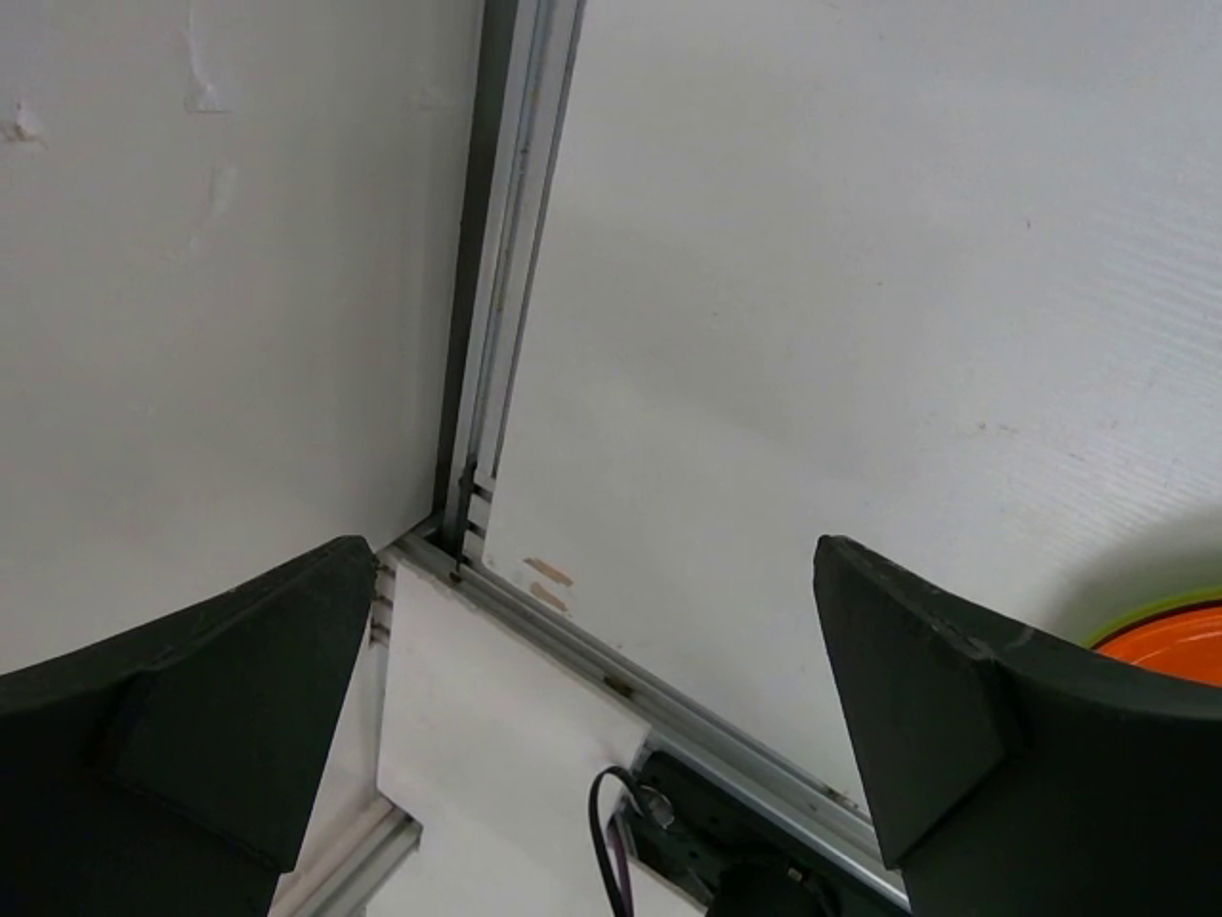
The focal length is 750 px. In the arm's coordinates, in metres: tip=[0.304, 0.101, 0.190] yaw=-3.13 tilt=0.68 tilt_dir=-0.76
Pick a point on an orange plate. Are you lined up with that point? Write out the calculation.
Orange plate: pixel (1177, 644)
Spot straight below the gripper: (827, 344)
Error right in the image ≈ 0.130 m
Error up in the image ≈ -0.077 m
Image right, in the arm's axes = (cos(yaw), sin(yaw)) = (cos(-3.13), sin(-3.13)) = (-1.000, -0.012)
Image up, in the arm's axes = (-sin(yaw), cos(yaw)) = (0.012, -1.000)
Move = error right × image right + error up × image up = 0.130 × (-1.000, -0.012) + (-0.077) × (0.012, -1.000) = (-0.131, 0.075) m
Goal = tip + move = (0.304, 0.101) + (-0.131, 0.075) = (0.173, 0.176) m
Distance to move = √((-0.131)² + 0.075²) = 0.151 m
Lined up (within 0.02 m)? 0.151 ≥ 0.02, so no
